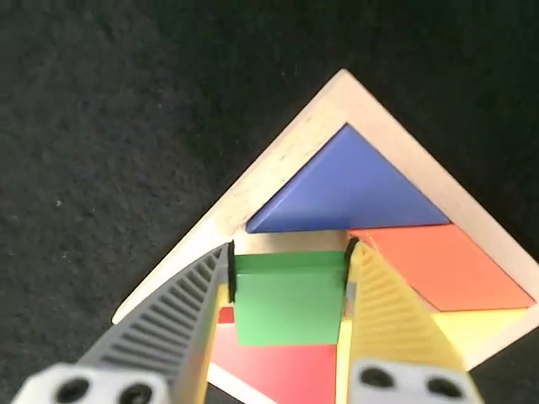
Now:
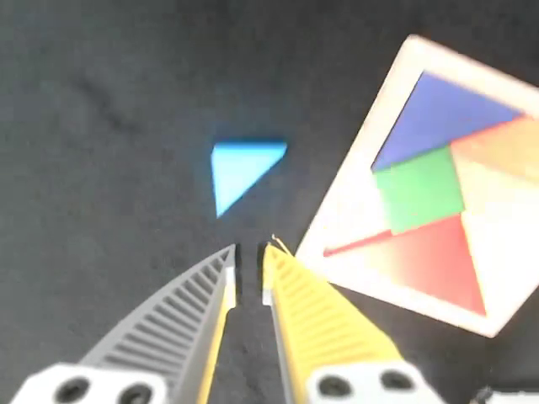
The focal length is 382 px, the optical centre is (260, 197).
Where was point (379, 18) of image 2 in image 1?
[313, 28]
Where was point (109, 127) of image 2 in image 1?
out of view
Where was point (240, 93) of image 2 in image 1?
[92, 55]
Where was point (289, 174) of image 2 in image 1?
[138, 191]
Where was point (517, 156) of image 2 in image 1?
[420, 266]
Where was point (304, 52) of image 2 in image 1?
[199, 33]
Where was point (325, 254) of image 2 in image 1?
hidden
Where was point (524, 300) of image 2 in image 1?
out of view
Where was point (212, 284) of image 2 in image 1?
on the gripper
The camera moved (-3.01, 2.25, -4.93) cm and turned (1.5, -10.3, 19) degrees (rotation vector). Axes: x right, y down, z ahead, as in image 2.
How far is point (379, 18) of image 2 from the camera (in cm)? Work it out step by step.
Match in image 1: (313, 28)
Lens distortion: small
With the camera's turn undone = (313, 28) rotated by (-1.5, 10.3, -19) degrees = (325, 16)
Disparity in x = 325 − 379 = -54 px
Pixels from centre = 325 − 260 = 65 px
Depth = (focal length × move right − pixels from centre × move ahead) ÷ disparity = (382 × (-3.01) − 65 × (-4.93)) ÷ (-54) = (-1149.82 − (-320.45)) ÷ (-54) = -829.37 ÷ (-54) = 15.4 cm
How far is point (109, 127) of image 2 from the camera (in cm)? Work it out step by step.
Match in image 1: out of view, so can't triangulate
Depth by eye ≈ 18.2 cm
